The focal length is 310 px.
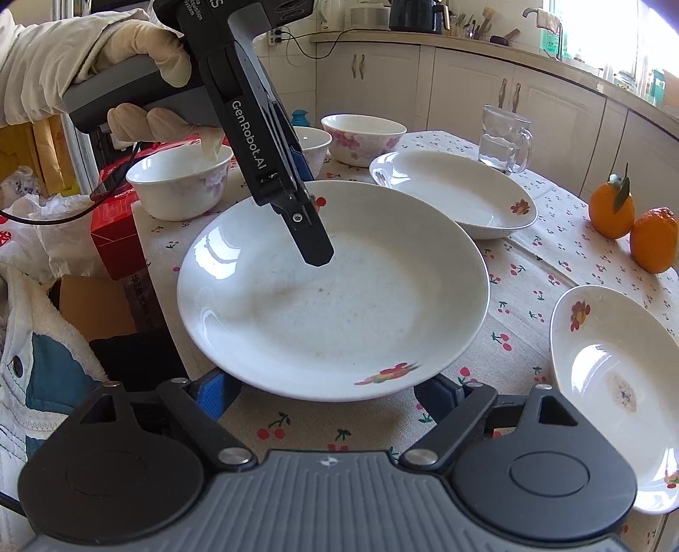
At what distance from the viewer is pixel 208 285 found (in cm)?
15.9

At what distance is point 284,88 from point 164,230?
5.742 feet

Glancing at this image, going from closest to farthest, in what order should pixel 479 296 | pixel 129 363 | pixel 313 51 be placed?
pixel 479 296 → pixel 129 363 → pixel 313 51

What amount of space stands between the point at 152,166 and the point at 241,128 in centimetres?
23.8

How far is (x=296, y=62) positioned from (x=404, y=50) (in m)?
0.71

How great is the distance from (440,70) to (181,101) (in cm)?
134.8

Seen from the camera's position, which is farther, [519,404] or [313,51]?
[313,51]

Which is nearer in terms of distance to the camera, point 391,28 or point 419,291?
point 419,291

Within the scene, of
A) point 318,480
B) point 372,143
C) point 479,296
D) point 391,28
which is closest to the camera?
point 318,480

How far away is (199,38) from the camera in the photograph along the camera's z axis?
105mm

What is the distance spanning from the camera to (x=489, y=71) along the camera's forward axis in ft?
2.89

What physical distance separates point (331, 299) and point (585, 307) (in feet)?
0.63

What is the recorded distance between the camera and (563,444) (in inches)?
1.98

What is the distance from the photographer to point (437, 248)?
0.18 m

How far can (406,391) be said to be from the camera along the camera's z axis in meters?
0.15

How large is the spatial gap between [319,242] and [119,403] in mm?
119

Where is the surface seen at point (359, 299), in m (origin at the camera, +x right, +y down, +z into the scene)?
(0.017, 0.004, 0.177)

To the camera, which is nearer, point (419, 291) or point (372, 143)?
point (419, 291)

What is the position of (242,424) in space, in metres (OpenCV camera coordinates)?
(-0.043, 0.066, 0.143)

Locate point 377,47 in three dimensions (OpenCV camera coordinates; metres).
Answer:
(0.244, -1.204, 1.207)

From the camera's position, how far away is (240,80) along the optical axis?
111 mm

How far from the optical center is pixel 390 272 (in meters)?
0.19

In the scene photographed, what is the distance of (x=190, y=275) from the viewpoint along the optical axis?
150 mm
